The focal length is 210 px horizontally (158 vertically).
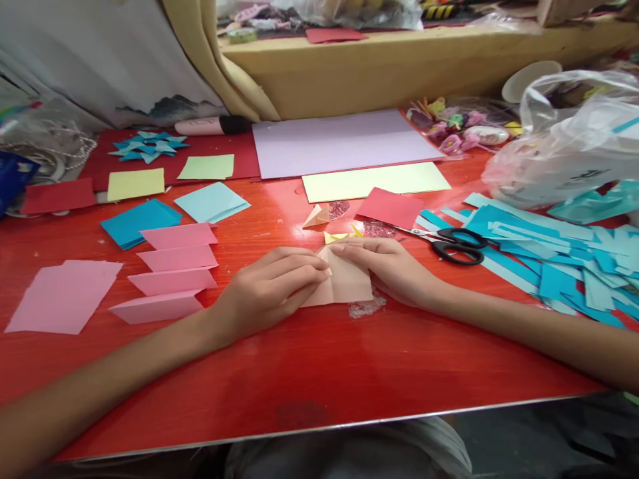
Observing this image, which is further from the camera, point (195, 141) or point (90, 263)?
point (195, 141)

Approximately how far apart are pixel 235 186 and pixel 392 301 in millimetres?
297

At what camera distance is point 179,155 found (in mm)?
356

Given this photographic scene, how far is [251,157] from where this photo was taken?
36.0 centimetres

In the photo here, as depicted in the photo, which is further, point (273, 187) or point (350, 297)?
point (273, 187)

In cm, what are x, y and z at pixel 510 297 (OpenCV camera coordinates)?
(19.7, 8.1, 23.7)

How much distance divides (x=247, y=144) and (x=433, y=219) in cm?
35.5

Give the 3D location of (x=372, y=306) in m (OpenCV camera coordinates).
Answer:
(0.052, 0.090, 0.216)

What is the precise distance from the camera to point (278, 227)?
274mm

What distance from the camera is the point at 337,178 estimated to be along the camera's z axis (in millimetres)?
336

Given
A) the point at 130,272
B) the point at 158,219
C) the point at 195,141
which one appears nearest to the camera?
the point at 130,272

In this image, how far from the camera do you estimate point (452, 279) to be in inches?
9.57

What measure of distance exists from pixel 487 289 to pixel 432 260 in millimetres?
62

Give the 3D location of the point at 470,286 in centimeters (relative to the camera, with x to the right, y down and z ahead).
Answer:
(16.0, 6.7, 24.0)

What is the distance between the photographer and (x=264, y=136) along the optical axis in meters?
0.390

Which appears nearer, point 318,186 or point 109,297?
point 109,297

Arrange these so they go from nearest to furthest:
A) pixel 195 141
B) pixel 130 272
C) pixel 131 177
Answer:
pixel 130 272 < pixel 131 177 < pixel 195 141

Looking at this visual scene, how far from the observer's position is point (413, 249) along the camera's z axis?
26.6 cm

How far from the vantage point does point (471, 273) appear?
24.8 cm

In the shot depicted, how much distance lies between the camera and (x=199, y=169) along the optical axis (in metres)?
0.333

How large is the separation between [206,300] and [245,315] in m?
0.078

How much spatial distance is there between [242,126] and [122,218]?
0.316 metres

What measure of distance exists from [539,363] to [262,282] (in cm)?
25.6
